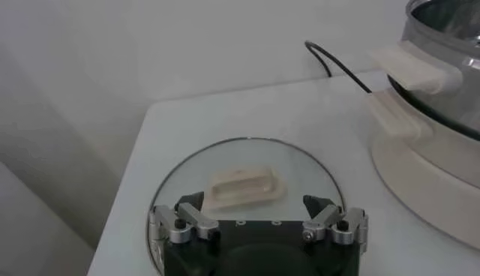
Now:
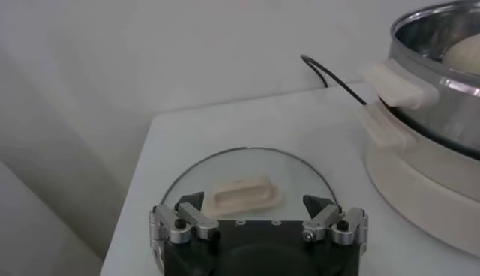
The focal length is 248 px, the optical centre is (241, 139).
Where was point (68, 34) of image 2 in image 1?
[57, 14]
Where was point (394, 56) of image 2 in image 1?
[409, 37]
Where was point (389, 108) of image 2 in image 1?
[403, 94]
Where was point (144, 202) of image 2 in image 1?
[138, 192]
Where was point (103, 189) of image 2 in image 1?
[97, 179]
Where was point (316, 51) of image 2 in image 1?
[320, 38]
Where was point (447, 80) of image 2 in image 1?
[471, 60]
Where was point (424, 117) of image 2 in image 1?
[443, 103]
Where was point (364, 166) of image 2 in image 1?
[369, 158]
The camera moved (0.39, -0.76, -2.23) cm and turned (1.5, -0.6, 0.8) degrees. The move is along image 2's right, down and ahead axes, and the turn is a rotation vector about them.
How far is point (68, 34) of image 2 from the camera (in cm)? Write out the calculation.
Match in image 1: (57, 14)
Lens distortion: small
Without the rotation = (57, 14) rotated by (-1.5, 0.6, -0.8) degrees = (62, 25)
Parallax in y = 25 - 34 = -9 px, too small to triangulate
Estimated depth ≈ 49.3 cm
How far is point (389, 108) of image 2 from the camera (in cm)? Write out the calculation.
Match in image 1: (403, 94)
Lens distortion: small
Without the rotation = (403, 94) rotated by (-1.5, 0.6, -0.8) degrees = (405, 98)
Parallax in x = 405 - 389 = 16 px
Pixels from centre = 405 - 241 = 164 px
Depth = (focal length × move right - pixels from centre × move ahead) / parallax = (248 × 0.39 - 164 × (-2.23)) / 16 = (96.72 - (-365.72)) / 16 = 462.44 / 16 = 28.9 cm
